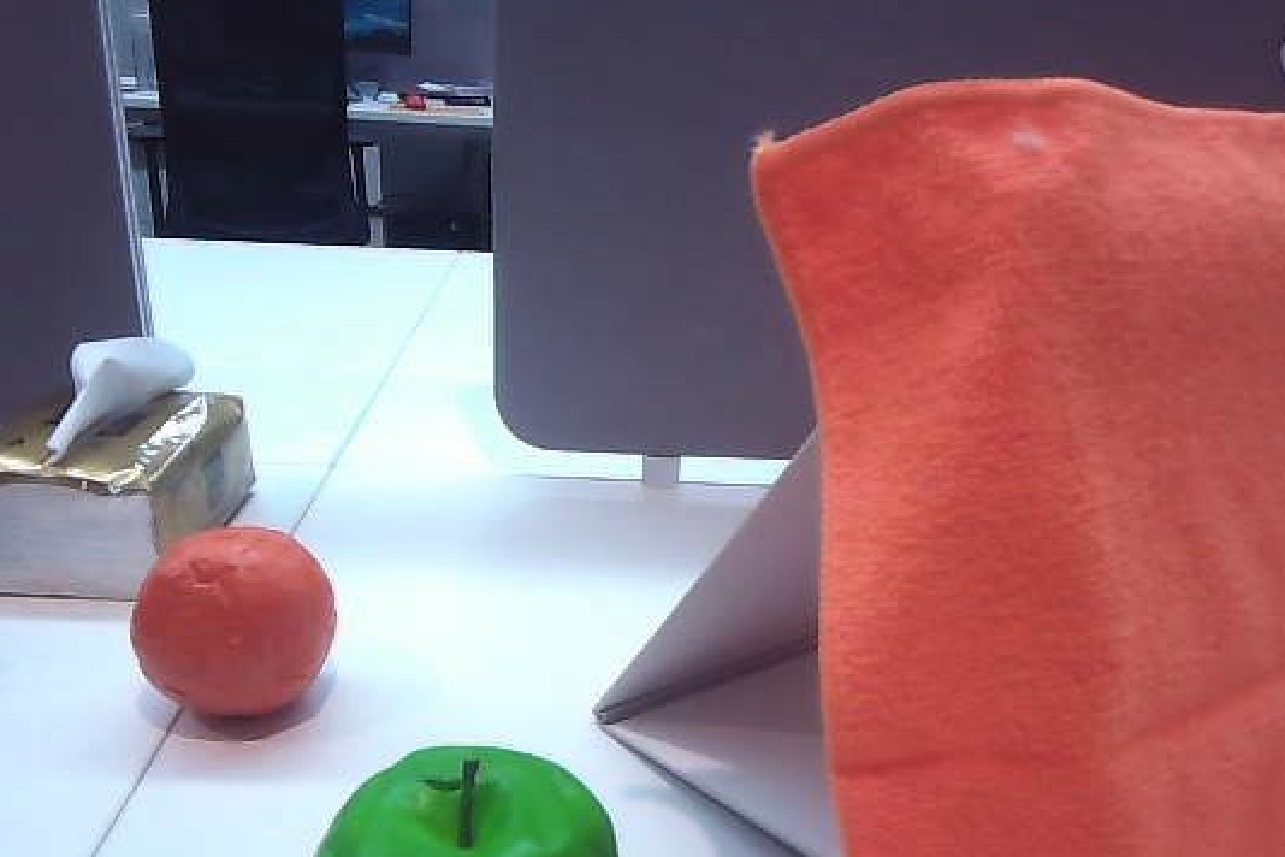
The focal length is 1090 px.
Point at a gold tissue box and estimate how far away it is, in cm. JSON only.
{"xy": [80, 523], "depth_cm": 48.8}
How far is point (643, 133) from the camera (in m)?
0.568
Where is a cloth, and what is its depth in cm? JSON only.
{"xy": [1064, 287], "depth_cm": 23.7}
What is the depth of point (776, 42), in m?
0.548
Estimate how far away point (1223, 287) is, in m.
0.264
